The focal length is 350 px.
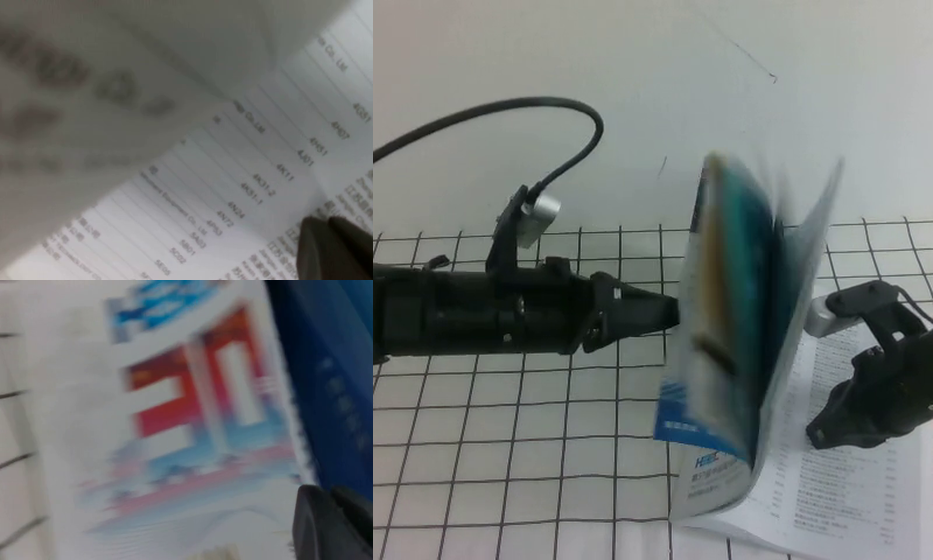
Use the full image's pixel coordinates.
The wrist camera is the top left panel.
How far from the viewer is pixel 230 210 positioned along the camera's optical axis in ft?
0.423

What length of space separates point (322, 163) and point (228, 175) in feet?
0.106

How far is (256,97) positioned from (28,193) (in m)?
0.094

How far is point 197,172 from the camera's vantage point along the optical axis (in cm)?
12.7

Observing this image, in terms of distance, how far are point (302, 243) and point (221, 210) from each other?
0.097ft

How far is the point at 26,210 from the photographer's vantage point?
141mm

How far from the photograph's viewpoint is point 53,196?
0.138m

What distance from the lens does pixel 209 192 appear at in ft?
0.421

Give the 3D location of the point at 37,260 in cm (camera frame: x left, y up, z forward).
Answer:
(6.0, -4.6, 14.5)

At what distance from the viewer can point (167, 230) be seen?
0.134 m

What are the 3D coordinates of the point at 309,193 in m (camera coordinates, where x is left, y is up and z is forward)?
(-0.043, -0.016, 0.124)

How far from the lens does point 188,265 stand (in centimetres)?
13.6

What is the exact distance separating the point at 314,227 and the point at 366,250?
16mm

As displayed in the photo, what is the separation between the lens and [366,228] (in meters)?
0.122

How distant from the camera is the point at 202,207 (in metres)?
0.130

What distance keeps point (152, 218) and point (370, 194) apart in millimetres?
77

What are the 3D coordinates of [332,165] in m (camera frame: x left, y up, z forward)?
(-0.050, -0.006, 0.121)

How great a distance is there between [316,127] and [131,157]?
2.58 inches
